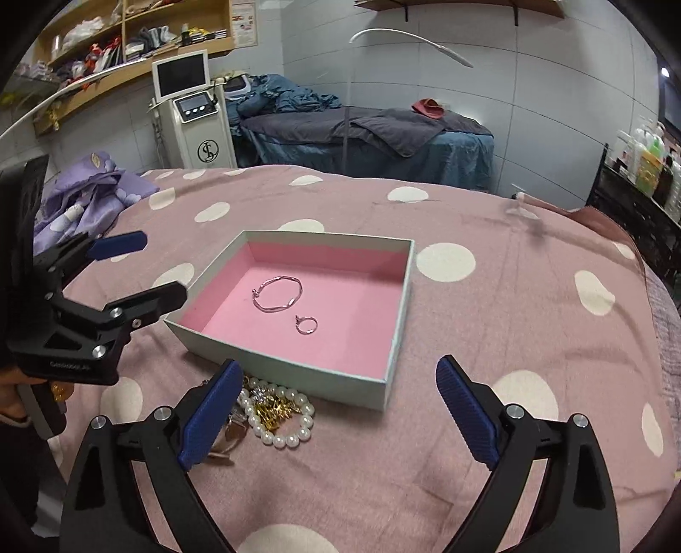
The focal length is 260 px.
Q1. Which is at less depth: the screen at pixel <193, 104> or the open box at pixel <298, 374>? Tell me briefly.
A1. the open box

Q2. Tell me how far into the scene pixel <168, 230> sits, measured from the camera. I need it in inches. No need to be exact. Tell me briefly.
A2. 16 inches, roughly.

Q3. Can you tell how far pixel <302, 348> is from the camera in inches? No need to be exact. Tell me briefly.
A3. About 9 inches.

Q4. Taking depth into account, what's the distance between the screen at pixel <193, 104> and the open box at pixel <298, 374> in inches? No need to be exact. Tell me briefly.
A4. Roughly 62 inches in a straight line.

Q5. What's the camera depth reading for pixel <271, 78> in inches? No need to be exact. Tell me briefly.
A5. About 54 inches from the camera.

Q6. Relative to the camera, is pixel <221, 126> farther off than pixel <223, 352>?
A6. Yes

Q7. Estimate how far from the lens pixel <393, 333> is. I need it in inches. No need to be exact. Tell me briefly.
A7. It's roughly 9 inches from the lens.

Q8. Looking at this photo, what's the depth of pixel <390, 72> in inches? No need to be exact. Tell me briefly.
A8. The camera is 48 inches from pixel <390, 72>.

